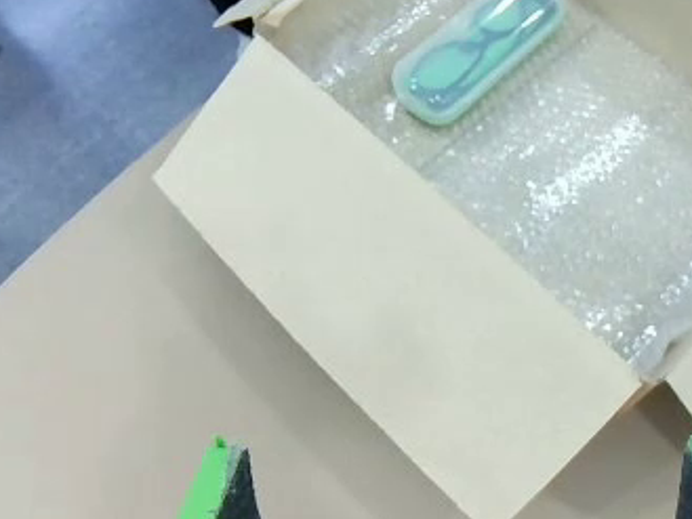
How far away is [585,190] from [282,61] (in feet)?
0.780

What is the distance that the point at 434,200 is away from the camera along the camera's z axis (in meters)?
0.453

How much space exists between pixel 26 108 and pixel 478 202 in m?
1.576

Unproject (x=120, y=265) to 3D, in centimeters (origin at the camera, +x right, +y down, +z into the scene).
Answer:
(-17.7, 0.5, 58.3)

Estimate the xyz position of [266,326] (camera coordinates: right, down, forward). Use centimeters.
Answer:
(-5.8, 4.9, 55.0)

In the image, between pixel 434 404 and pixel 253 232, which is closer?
pixel 434 404

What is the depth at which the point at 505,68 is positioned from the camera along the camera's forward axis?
22.28 inches

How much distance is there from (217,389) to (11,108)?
61.02 inches

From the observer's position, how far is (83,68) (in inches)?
71.39

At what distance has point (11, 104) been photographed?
1.804 m

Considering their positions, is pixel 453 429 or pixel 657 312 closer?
pixel 453 429

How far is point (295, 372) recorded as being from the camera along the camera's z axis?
536 mm

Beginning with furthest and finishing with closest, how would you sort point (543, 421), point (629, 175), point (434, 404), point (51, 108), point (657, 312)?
point (51, 108) → point (629, 175) → point (657, 312) → point (434, 404) → point (543, 421)

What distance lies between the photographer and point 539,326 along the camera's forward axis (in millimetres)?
420

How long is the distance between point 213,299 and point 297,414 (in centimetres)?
10.9

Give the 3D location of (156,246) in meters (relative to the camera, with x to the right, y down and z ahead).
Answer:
(-0.148, -0.010, 0.585)

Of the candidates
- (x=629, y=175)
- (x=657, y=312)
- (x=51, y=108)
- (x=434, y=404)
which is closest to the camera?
(x=434, y=404)

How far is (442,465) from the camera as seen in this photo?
17.33 inches

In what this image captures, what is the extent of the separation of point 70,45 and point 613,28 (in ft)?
5.306

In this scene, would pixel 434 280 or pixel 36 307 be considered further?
pixel 36 307

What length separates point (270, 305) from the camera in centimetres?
49.7

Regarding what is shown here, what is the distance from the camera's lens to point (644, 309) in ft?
1.650

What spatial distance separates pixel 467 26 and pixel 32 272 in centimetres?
40.2
